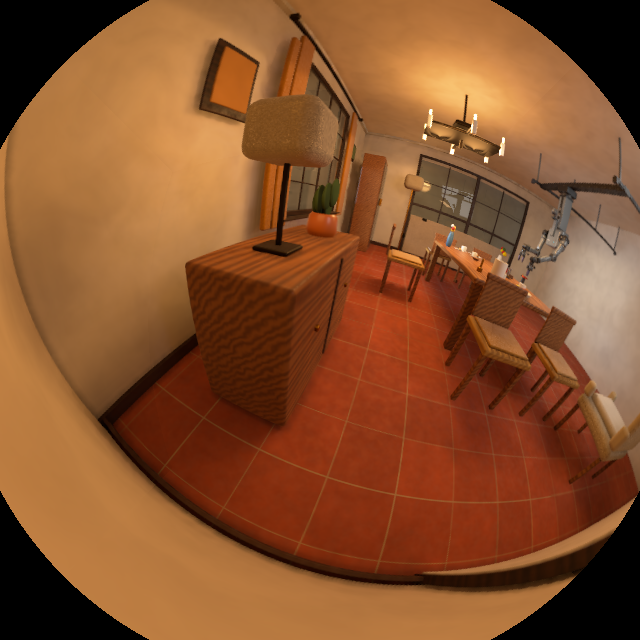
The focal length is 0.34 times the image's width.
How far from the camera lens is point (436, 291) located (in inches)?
127.01

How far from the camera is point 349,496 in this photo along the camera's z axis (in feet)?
2.555

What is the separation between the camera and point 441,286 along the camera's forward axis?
3.516 meters

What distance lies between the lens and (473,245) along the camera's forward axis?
439.4 cm

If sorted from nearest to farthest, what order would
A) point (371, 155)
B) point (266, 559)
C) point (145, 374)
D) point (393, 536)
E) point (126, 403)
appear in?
1. point (266, 559)
2. point (393, 536)
3. point (126, 403)
4. point (145, 374)
5. point (371, 155)

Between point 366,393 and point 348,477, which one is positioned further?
point 366,393

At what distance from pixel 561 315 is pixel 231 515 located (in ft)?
8.836

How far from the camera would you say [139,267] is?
83.5cm

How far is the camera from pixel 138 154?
54.4 cm

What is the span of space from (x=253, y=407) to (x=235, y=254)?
2.501 ft

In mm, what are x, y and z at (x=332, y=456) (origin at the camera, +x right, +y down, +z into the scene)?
(63, 691, 958)

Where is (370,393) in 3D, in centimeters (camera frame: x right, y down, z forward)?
(33.0, 48.1, 135.0)

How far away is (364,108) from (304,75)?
2.551 m

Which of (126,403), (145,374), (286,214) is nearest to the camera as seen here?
(126,403)

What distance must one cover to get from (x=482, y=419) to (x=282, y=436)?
142.1 centimetres

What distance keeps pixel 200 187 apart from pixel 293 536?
6.115ft

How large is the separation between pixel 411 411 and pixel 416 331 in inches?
40.77

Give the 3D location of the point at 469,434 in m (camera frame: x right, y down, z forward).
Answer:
(1.008, 0.772, 1.089)

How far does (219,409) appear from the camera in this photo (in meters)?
1.072

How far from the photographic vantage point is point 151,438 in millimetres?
794

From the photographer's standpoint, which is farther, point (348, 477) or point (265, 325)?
point (348, 477)

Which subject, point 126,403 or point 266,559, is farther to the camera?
point 126,403

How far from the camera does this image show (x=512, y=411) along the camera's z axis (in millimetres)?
1242
